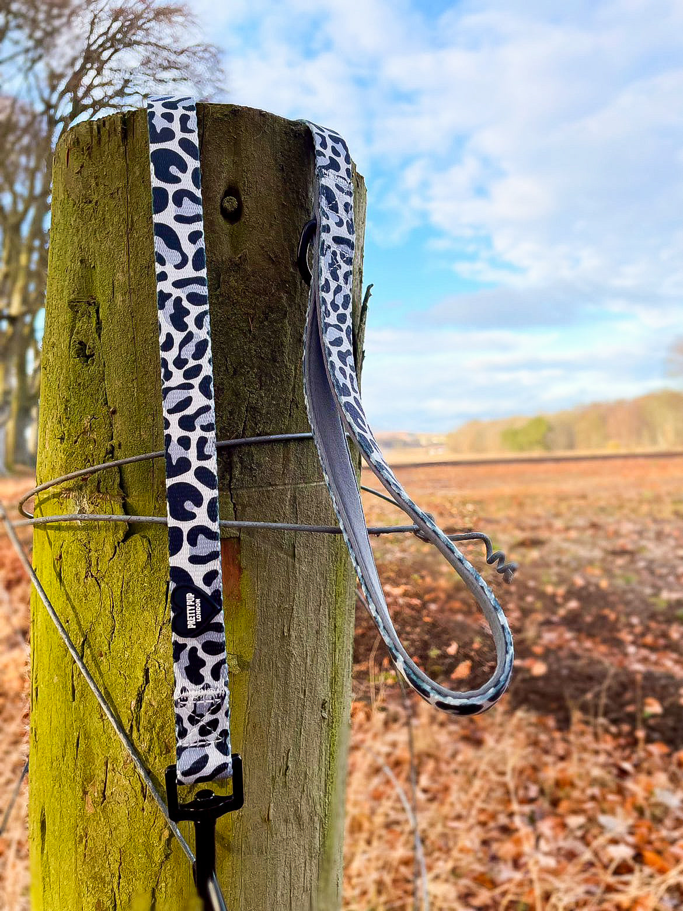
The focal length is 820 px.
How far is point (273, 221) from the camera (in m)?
0.43
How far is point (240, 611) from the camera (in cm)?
42.8
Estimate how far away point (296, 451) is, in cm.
44.5
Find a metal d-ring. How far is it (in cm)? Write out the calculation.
Position in the image: (305, 250)
Opposite edges: (306, 283), (312, 219)
Span in the image = √((312 - 306)² + (283 - 219)²) = 64 px
Physical span ≈ 3.5 cm
Depth = focal length × physical span / span in the image = 820 × 3.5 / 64 = 44.8 cm
